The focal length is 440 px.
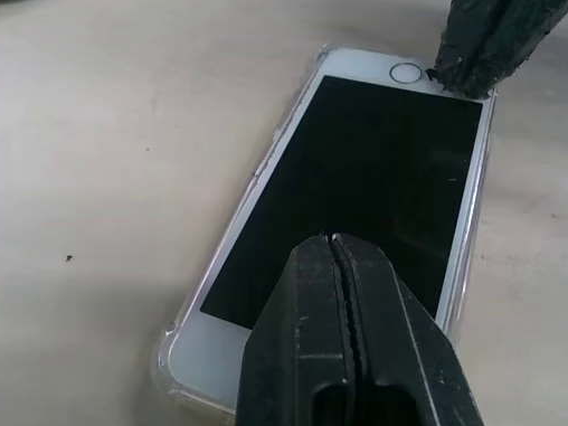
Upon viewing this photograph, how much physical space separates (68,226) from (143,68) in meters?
0.070

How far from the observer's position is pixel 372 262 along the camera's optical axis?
7.7 centimetres

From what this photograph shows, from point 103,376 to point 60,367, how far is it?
0.011 meters

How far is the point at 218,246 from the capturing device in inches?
4.53

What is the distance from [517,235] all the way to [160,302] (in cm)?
9.5

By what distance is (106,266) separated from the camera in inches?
4.46

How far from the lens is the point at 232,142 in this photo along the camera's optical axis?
0.138m

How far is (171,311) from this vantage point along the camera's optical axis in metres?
0.104

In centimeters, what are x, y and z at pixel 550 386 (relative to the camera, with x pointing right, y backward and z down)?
(5.8, -9.3, 3.8)

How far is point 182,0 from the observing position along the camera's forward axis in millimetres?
193

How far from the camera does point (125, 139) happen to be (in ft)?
0.466

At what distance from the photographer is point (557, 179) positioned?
0.416 feet

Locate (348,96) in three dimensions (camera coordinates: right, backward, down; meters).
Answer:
(0.021, -0.143, -0.037)

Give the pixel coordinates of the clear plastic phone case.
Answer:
(163, 357)

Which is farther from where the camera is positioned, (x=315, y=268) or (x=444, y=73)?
(x=444, y=73)

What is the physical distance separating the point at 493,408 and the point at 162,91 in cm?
13.7

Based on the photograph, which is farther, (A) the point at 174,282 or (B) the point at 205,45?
(B) the point at 205,45

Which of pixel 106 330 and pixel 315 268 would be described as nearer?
pixel 315 268

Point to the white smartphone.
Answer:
(369, 176)
